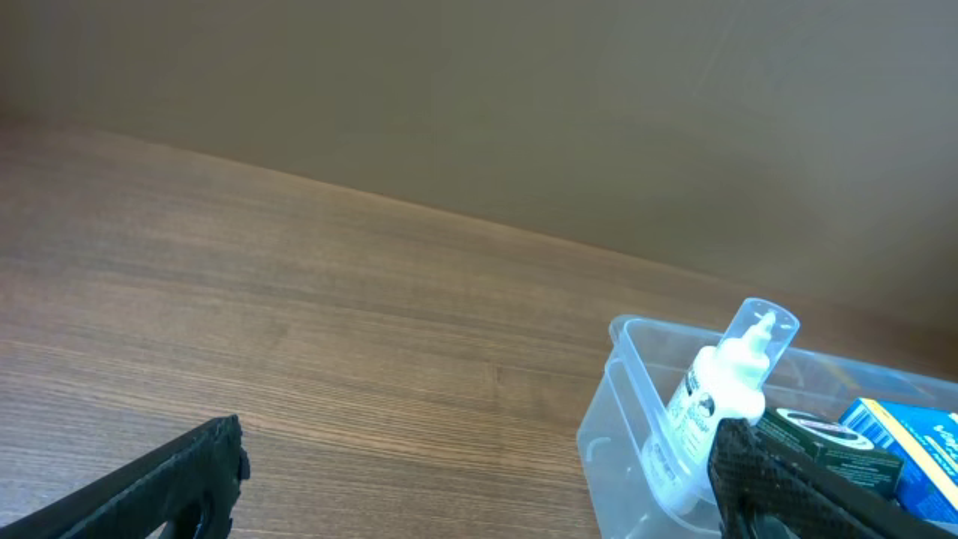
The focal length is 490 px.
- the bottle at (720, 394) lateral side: Right.
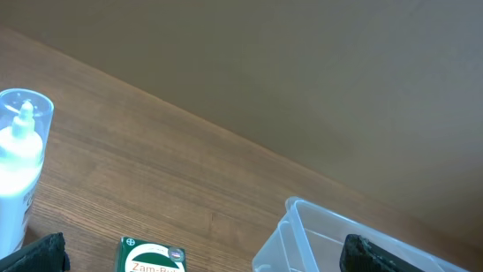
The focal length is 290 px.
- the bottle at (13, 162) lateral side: Left.
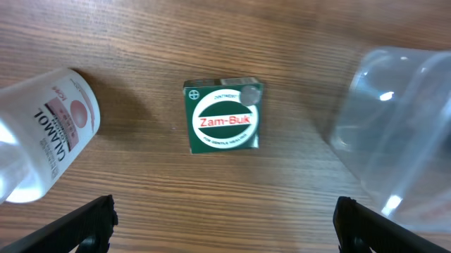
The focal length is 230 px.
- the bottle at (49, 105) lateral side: Left.
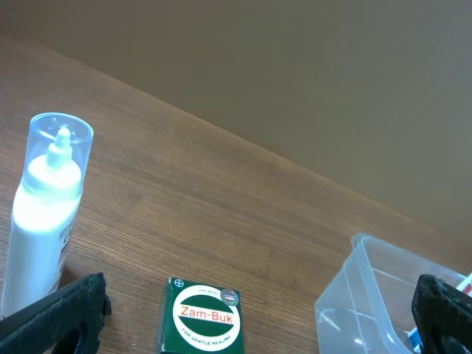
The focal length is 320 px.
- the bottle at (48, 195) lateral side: Left.
